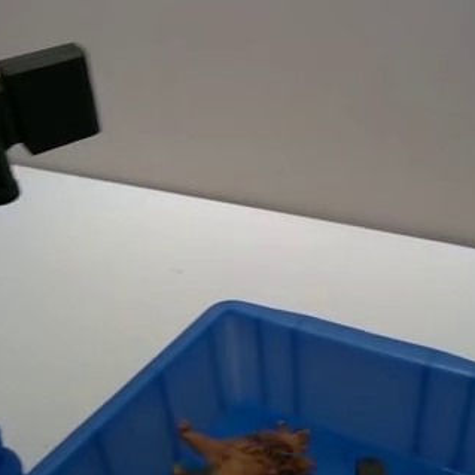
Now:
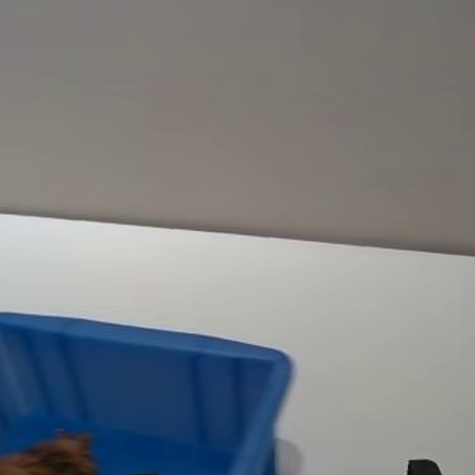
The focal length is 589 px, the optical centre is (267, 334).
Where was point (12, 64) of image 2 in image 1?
[245, 61]
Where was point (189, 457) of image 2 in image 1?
[399, 469]
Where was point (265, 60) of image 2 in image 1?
out of view
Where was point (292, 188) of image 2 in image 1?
out of view
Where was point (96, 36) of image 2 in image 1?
[330, 35]
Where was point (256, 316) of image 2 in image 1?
[465, 331]
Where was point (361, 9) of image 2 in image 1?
out of view
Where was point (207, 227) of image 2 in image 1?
[411, 231]
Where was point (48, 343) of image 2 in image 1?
[278, 336]
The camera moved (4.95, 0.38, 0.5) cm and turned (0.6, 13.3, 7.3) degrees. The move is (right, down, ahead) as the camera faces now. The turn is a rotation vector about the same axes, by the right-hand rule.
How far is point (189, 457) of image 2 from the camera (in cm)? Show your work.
In image 1: (399, 469)
Lens distortion: small
Corrected for the turn = (399, 469) rotated by (-0.6, -13.3, -7.3) degrees = (277, 463)
Disparity in x = 277 - 189 = 88 px
Pixels from centre = 277 - 267 = 10 px
Depth = (focal length * move right - pixels from centre * move ahead) / disparity = (589 * 4.95 - 10 * 0.5) / 88 = (2915.55 - 5) / 88 = 2910.55 / 88 = 33.1 cm
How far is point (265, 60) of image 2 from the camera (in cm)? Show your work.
In image 1: out of view, so can't triangulate
Depth: about 45.7 cm
